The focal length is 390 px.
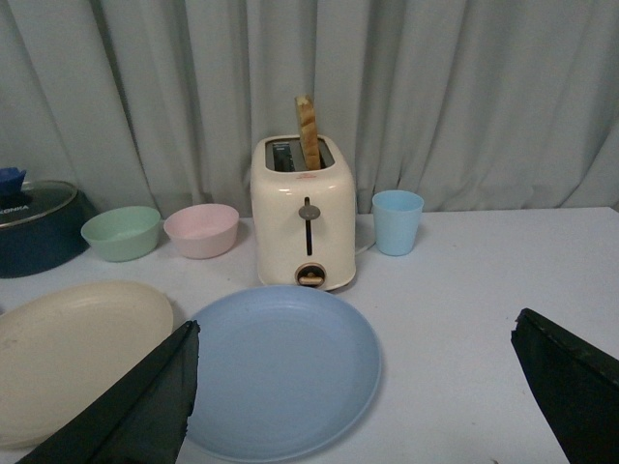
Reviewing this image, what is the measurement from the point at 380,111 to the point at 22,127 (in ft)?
1.85

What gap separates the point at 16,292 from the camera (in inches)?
21.38

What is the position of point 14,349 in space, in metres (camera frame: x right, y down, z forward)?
(-0.340, 0.130, 0.440)

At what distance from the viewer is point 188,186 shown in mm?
664

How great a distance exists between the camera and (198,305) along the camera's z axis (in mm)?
505

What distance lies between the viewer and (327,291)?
52.1 centimetres

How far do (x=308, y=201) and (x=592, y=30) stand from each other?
0.49 meters

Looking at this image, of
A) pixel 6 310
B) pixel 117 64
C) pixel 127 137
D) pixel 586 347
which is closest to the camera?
pixel 586 347

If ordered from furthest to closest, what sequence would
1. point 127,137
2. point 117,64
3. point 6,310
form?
point 127,137 → point 117,64 → point 6,310

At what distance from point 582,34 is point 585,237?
0.31 meters

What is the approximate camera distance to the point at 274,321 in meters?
0.47

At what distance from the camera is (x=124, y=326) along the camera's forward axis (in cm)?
47.1

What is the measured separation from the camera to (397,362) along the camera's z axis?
41.6 cm

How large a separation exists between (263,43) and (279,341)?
401 millimetres

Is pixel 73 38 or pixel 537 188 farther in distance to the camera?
pixel 537 188

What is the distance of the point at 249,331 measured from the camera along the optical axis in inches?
18.10

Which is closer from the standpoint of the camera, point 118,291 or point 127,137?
point 118,291

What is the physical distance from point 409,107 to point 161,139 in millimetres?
396

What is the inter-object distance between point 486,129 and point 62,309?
677 millimetres

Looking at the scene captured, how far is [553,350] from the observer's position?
84 mm

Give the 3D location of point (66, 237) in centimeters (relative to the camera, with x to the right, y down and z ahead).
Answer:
(-37.9, 0.1, 59.4)

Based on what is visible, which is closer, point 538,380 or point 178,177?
point 538,380

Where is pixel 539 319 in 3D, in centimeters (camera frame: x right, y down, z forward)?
(5.4, 2.0, 9.1)
